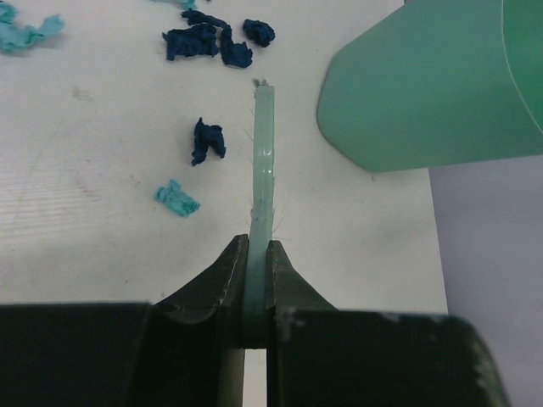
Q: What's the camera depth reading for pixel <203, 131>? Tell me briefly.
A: Depth: 38.1 cm.
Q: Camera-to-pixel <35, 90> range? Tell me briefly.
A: Somewhere near 30.7 cm.
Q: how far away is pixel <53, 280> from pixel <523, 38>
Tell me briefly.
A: approx 63.6 cm
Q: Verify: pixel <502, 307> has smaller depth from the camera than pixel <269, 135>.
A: no
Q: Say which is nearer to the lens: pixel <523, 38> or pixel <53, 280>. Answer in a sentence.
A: Pretty sure it's pixel <53, 280>.
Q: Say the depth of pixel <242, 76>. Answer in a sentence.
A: The camera is 43.9 cm from pixel <242, 76>.
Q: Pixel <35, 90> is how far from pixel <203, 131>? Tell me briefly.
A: 16.2 cm
